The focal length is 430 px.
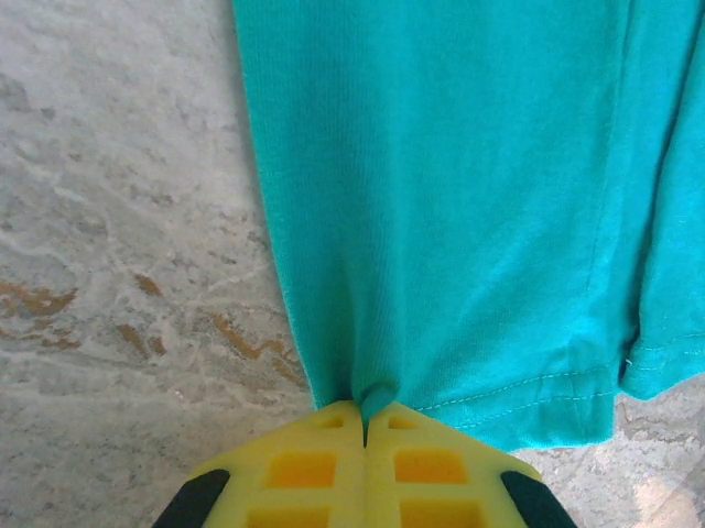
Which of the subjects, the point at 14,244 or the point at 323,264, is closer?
the point at 14,244

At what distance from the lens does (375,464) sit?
0.065 metres

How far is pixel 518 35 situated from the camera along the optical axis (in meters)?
0.090

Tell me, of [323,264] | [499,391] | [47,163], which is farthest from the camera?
[499,391]

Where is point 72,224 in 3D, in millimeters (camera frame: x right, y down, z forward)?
(-42, -6, 63)

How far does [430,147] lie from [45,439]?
8.5 centimetres

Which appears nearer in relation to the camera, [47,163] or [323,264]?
[47,163]

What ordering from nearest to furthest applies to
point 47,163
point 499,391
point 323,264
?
point 47,163 < point 323,264 < point 499,391

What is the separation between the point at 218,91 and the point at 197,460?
6.7 cm

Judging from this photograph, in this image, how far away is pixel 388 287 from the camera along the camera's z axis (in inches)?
3.39

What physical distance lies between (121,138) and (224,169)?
0.015 meters

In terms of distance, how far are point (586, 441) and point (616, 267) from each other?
0.178 feet

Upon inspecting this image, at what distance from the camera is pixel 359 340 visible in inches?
3.42

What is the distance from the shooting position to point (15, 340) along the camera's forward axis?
0.208 feet

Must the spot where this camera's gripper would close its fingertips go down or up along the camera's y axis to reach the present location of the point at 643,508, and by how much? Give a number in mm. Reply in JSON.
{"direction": "down", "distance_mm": 70}

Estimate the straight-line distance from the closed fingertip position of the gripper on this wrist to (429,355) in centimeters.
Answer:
2.2

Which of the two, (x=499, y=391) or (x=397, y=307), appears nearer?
(x=397, y=307)

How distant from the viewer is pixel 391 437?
0.239 feet

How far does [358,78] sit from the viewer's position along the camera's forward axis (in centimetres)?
7.4

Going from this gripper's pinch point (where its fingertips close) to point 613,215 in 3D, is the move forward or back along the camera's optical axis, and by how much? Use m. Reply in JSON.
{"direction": "forward", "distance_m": 0.026}

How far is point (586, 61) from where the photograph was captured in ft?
0.333

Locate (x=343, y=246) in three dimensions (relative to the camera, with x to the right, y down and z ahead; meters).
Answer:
(-0.003, -0.003, 0.082)

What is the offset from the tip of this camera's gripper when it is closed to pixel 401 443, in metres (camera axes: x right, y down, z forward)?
(0.006, -0.005, -0.022)

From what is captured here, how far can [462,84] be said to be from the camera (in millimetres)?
87

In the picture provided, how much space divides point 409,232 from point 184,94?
0.158 feet

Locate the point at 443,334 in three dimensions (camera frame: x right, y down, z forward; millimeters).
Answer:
(20, 16, 101)

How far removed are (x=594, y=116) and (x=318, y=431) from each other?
0.099 m
